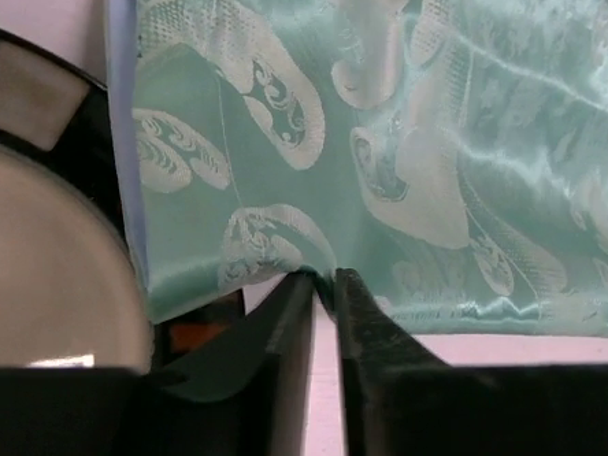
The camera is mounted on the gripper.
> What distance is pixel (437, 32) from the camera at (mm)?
239 mm
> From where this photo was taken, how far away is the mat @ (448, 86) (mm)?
248 mm
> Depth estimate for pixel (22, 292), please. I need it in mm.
181 mm
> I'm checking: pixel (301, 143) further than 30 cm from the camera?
no
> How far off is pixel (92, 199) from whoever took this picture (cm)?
18.1 cm
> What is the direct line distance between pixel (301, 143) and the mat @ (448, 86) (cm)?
8.5 cm
